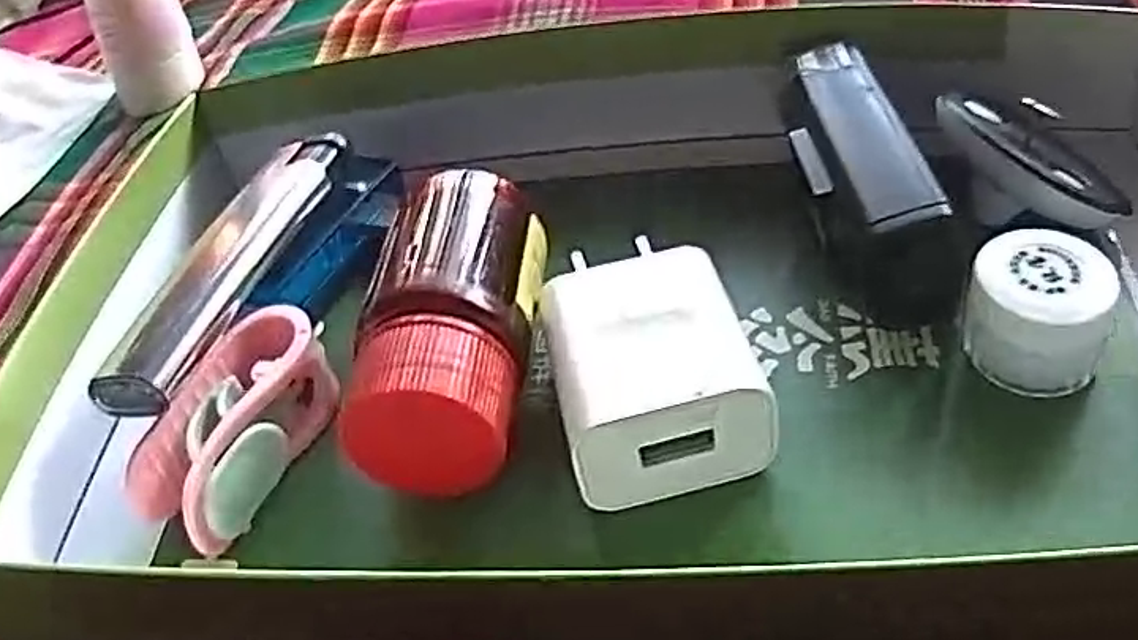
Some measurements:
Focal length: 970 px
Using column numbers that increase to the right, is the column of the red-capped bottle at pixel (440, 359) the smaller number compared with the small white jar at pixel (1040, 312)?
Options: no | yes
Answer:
yes
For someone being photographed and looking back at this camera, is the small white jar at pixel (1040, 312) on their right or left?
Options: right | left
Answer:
left
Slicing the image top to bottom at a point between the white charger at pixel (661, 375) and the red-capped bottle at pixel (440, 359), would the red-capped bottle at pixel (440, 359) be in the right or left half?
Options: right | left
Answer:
left
